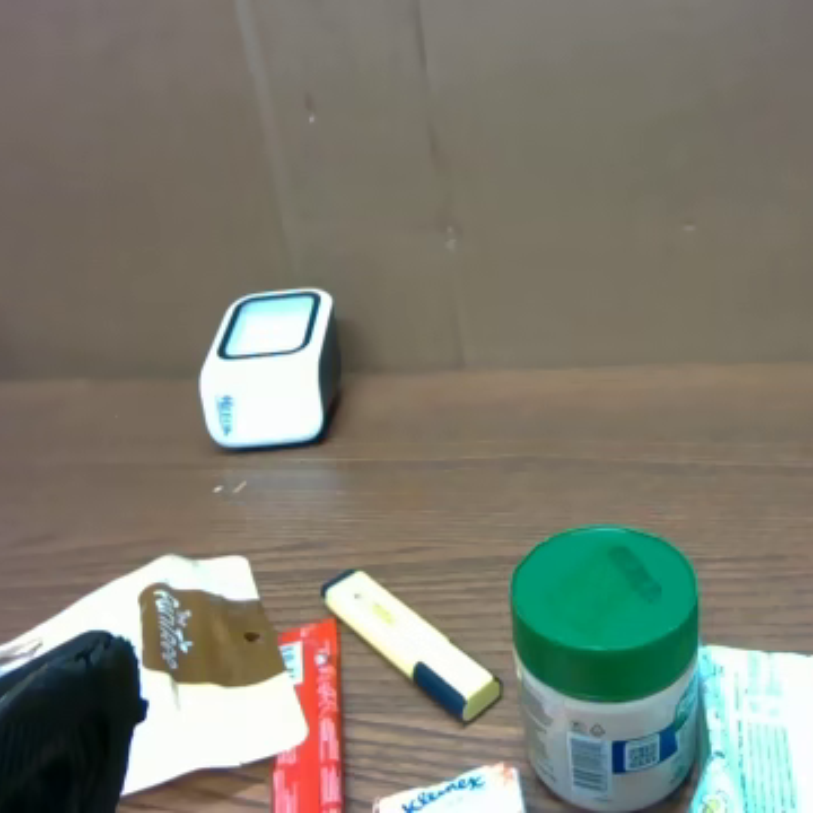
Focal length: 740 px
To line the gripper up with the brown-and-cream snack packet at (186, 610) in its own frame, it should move 14.9 centimeters to the left and 16.5 centimeters down.
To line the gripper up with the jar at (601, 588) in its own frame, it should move 3.7 centimeters to the right and 9.1 centimeters down.
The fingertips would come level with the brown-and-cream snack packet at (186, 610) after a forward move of 20.5 centimeters.
